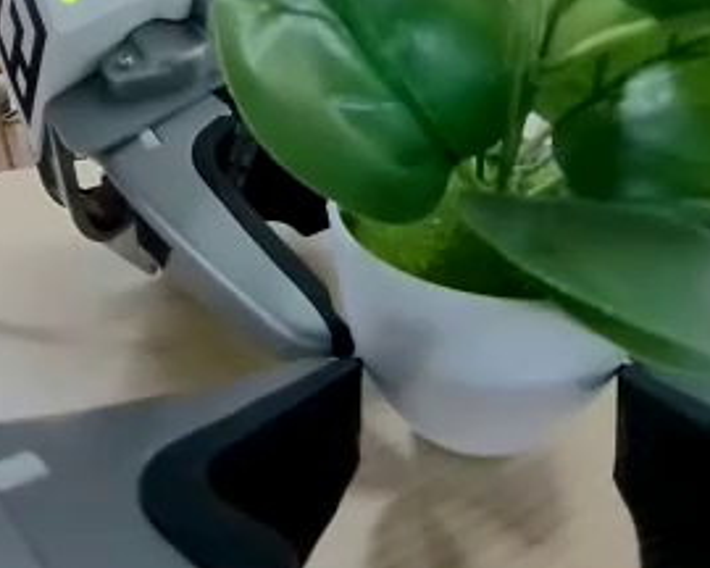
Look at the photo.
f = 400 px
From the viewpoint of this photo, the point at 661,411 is 5.9 cm away.
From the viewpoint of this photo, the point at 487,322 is 7.2 cm away.
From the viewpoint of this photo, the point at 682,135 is 4.9 cm away.
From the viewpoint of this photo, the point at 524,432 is 10.1 cm away.
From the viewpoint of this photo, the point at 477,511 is 12.6 cm away.
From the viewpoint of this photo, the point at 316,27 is 6.2 cm away.
